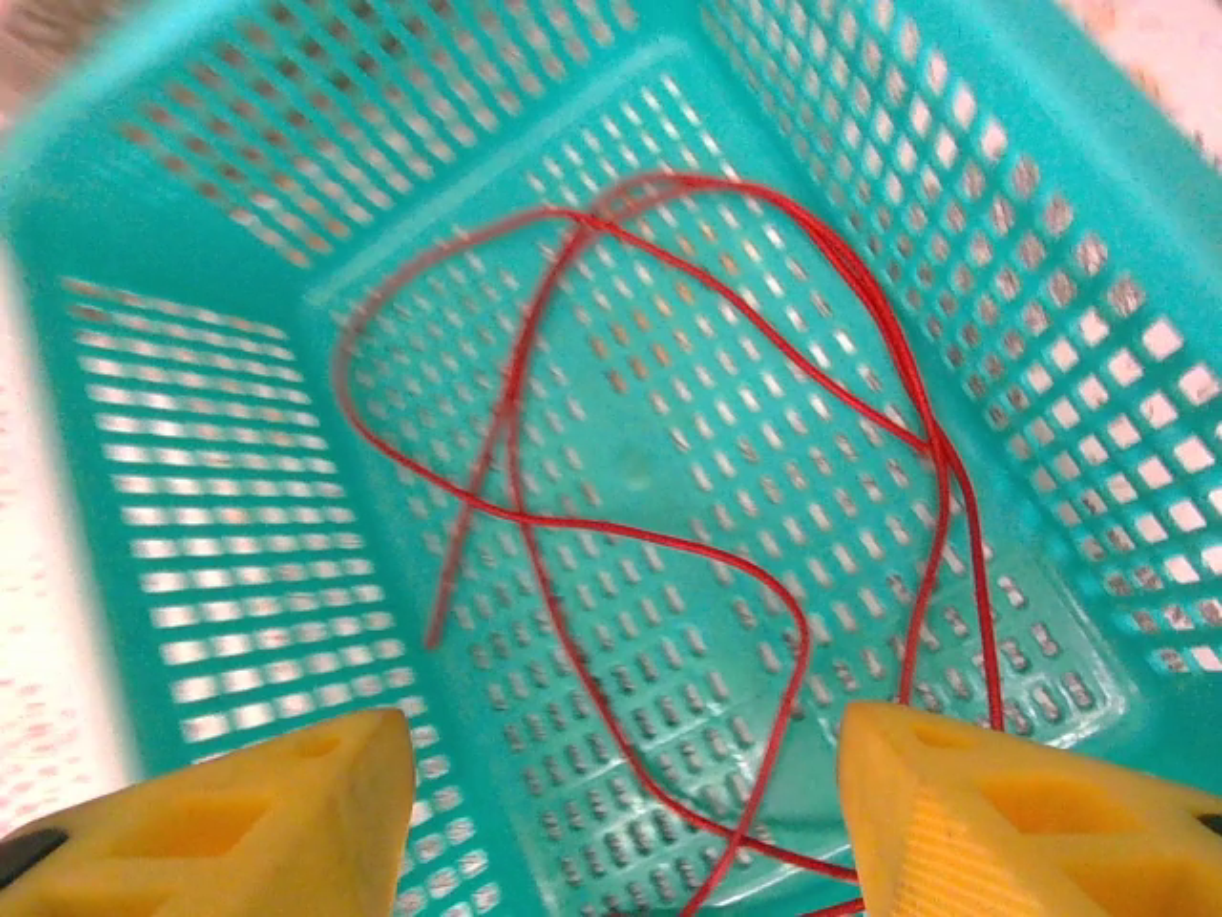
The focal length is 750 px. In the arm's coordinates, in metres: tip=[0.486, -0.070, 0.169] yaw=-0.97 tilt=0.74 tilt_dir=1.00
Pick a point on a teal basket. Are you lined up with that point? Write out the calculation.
Teal basket: at (243, 163)
Spot straight below the gripper: (781, 677)
Error right in the image ≈ -0.169 m
Error up in the image ≈ 0.179 m
Image right, in the arm's axes = (cos(yaw), sin(yaw)) = (cos(-0.97), sin(-0.97)) = (0.565, -0.825)
Image up, in the arm's axes = (-sin(yaw), cos(yaw)) = (0.825, 0.565)
Move = error right · image right + error up · image up = -0.169 · (0.565, -0.825) + 0.179 · (0.825, 0.565) = (0.052, 0.241) m
Target = tip + move = (0.486, -0.070) + (0.052, 0.241) = (0.538, 0.171) m
Length of the move = √(0.052² + 0.241²) = 0.247 m
Lined up (within 0.02 m)? 0.247 ≥ 0.02, so no
